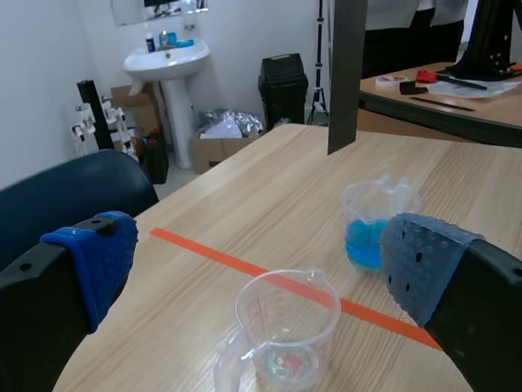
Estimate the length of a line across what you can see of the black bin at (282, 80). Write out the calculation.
Actual span ≈ 32.1 cm
Opposite edges: (261, 95), (307, 86)
Span in pixels = sqrt((307 - 261)^2 + (95 - 86)^2) = 47 px
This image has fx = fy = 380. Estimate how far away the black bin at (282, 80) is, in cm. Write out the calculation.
Depth = focal length * actual span / span in pixels = 380 * 32.1 / 47 = 259.5 cm
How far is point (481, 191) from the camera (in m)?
0.603
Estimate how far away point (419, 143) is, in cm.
78.2
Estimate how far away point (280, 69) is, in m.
2.502
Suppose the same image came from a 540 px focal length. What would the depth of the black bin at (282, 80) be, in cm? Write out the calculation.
Depth = focal length * actual span / span in pixels = 540 * 32.1 / 47 = 368.8 cm
